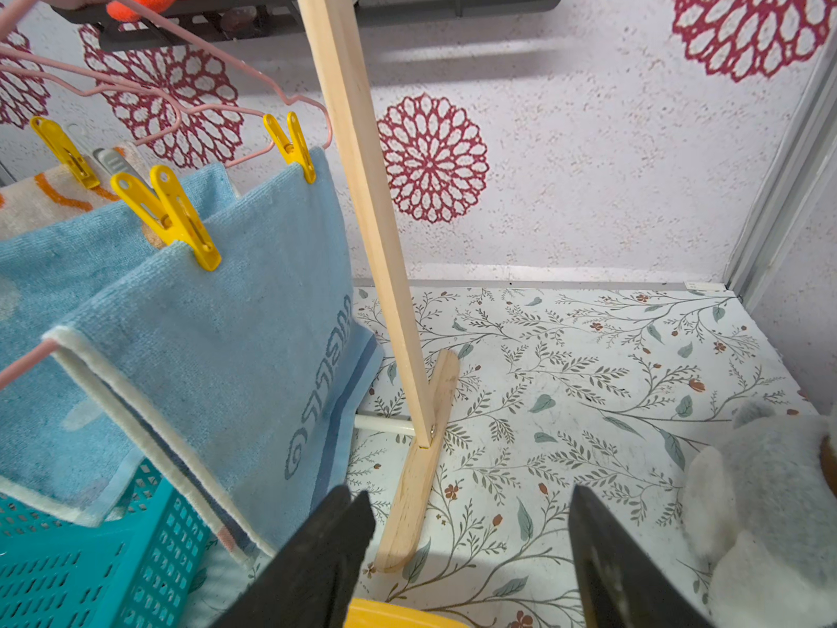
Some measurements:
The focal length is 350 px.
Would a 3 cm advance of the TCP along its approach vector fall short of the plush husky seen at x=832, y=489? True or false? true
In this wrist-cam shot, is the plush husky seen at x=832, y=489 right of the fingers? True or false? true
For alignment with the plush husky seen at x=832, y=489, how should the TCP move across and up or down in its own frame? 20.4 cm to the right and 8.2 cm down
